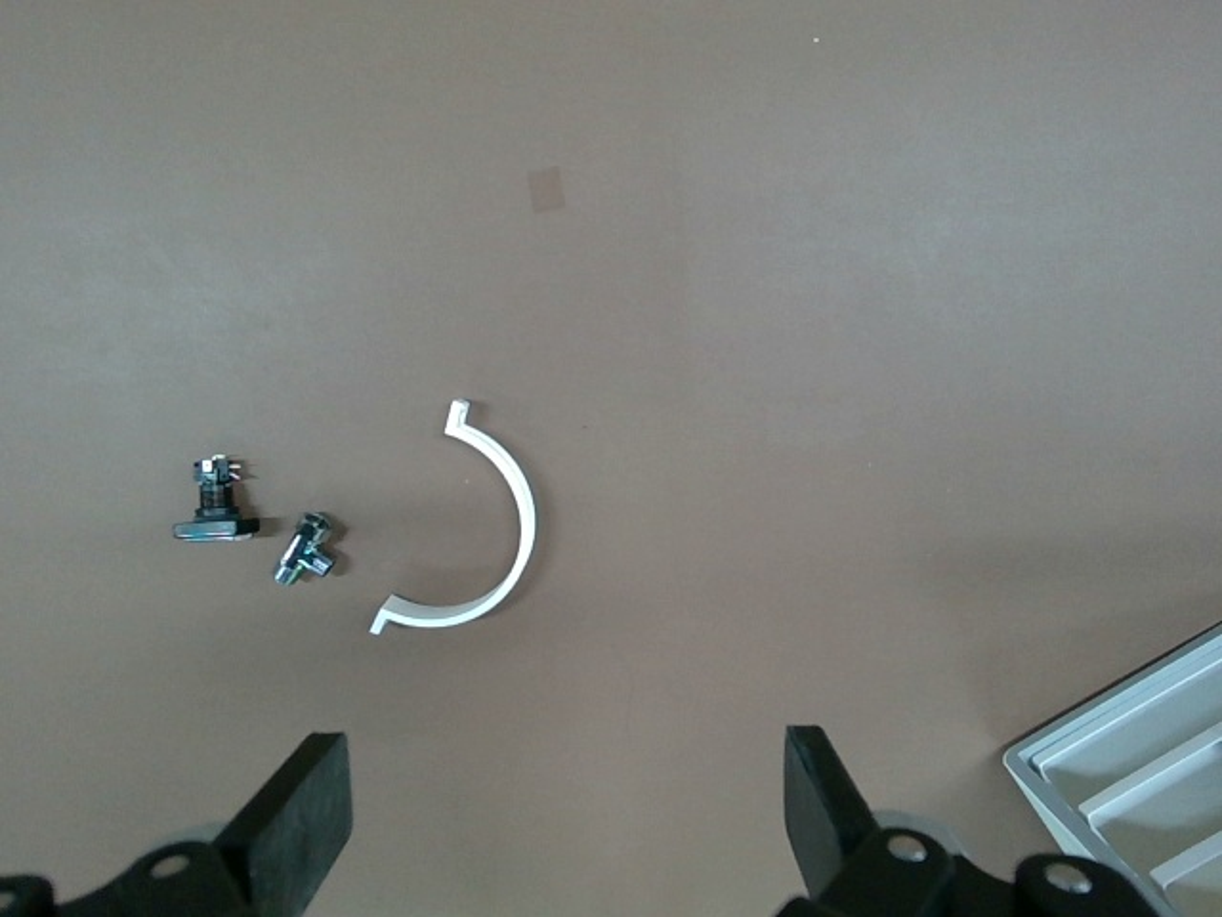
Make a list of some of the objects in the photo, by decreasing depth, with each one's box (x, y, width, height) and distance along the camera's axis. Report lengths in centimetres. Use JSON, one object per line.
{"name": "white curved plastic part", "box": [370, 399, 167, 235], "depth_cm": 58.1}
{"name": "small metal connector", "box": [273, 512, 61, 73], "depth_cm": 57.4}
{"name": "small metal connector", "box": [174, 455, 86, 88], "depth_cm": 56.9}
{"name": "gray plastic tray", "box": [1004, 625, 218, 292], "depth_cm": 49.4}

